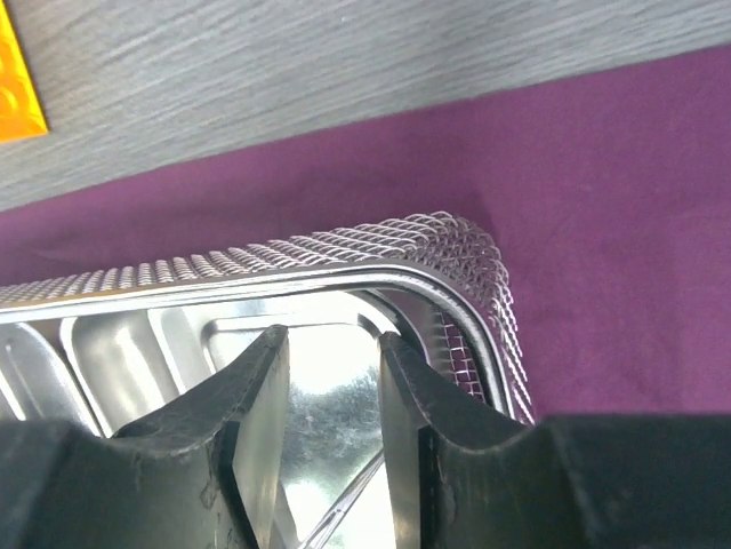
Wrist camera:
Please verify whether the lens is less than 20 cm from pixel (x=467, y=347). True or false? True
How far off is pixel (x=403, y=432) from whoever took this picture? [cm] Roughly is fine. Roughly 8 cm
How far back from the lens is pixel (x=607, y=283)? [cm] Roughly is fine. Roughly 17 cm
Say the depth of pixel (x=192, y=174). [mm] Roughly 206 mm
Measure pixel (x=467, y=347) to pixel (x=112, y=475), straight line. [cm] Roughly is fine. Roughly 9 cm
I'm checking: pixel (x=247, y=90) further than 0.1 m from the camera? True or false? True
